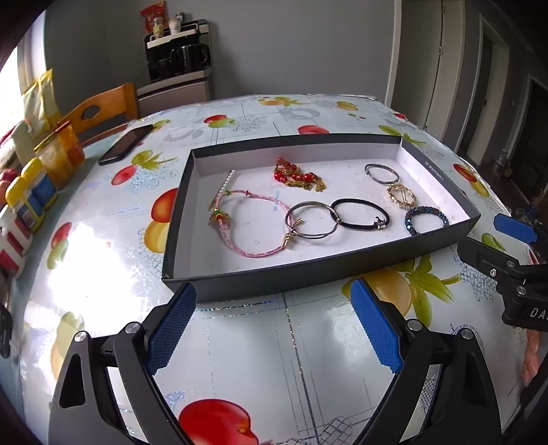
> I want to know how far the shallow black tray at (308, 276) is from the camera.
136 millimetres
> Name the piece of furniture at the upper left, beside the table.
A wooden chair
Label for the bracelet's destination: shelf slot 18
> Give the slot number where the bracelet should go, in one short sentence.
The bracelet should go in shelf slot 18.
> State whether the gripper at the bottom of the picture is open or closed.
Open
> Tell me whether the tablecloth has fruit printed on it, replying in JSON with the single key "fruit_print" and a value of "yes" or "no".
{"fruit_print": "yes"}
